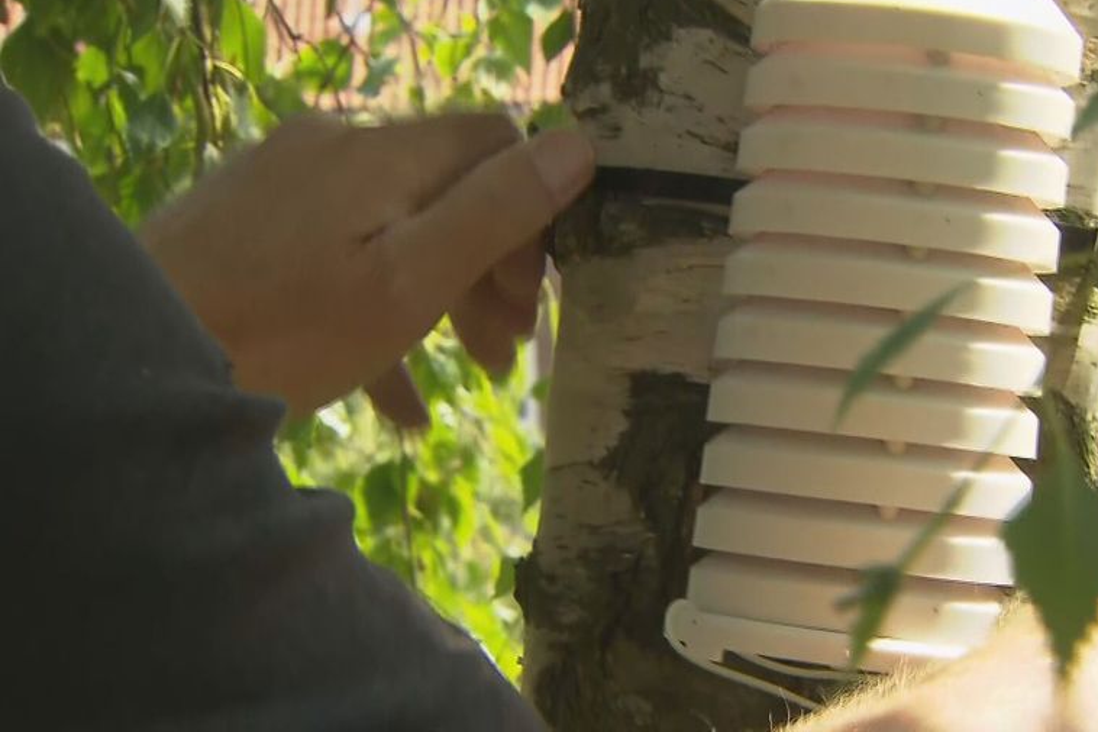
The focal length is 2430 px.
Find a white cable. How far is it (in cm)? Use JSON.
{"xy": [749, 680], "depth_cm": 87.2}
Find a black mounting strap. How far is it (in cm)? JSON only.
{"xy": [729, 190], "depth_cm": 90.8}
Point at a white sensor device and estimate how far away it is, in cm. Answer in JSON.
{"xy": [837, 276], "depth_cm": 82.1}
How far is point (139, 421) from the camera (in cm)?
64.4
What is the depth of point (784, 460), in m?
0.83
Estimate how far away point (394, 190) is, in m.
0.92
